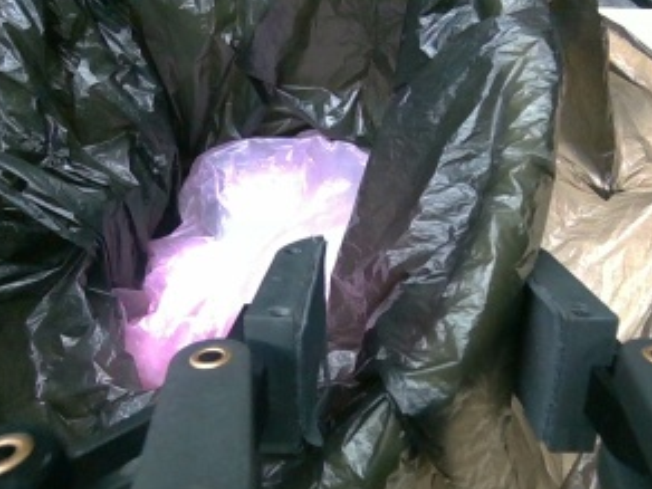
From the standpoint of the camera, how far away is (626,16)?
12.98 inches

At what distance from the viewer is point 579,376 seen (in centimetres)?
6.9

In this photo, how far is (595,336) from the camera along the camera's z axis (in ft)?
0.221

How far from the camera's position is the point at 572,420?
0.071 m
